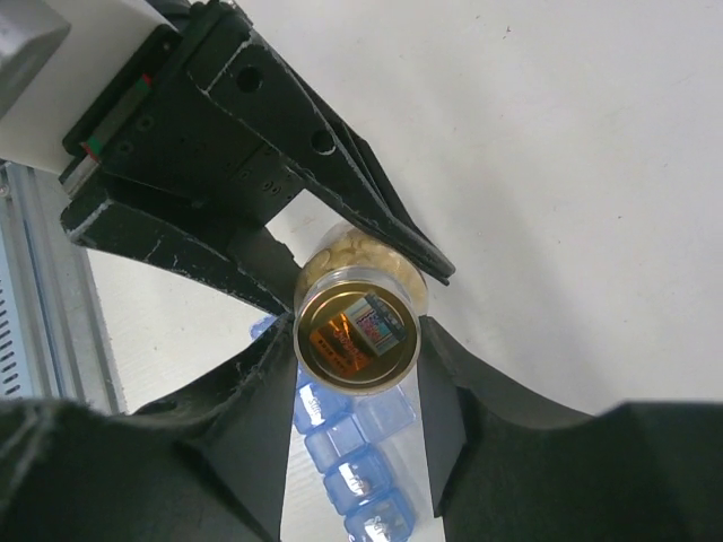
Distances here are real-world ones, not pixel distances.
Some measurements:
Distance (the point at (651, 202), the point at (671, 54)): 4 in
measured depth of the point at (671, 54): 12 in
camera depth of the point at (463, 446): 3 in
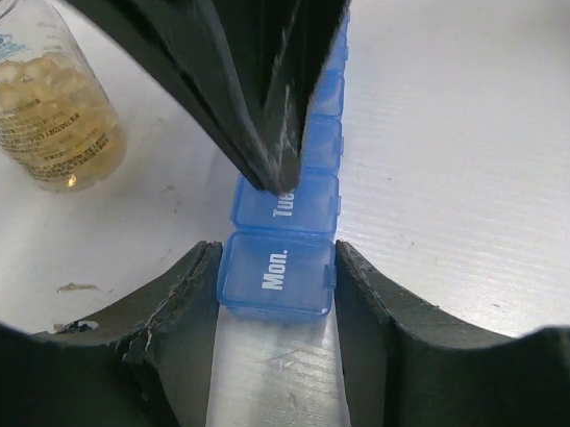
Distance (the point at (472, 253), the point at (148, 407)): 5 in
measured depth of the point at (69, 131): 6 in
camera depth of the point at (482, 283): 6 in
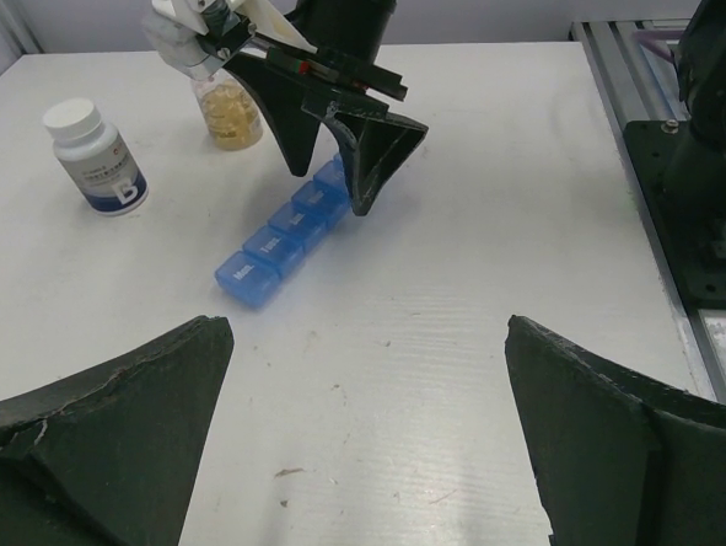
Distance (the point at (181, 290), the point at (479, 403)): 9 in
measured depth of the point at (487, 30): 23 in
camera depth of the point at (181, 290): 14 in
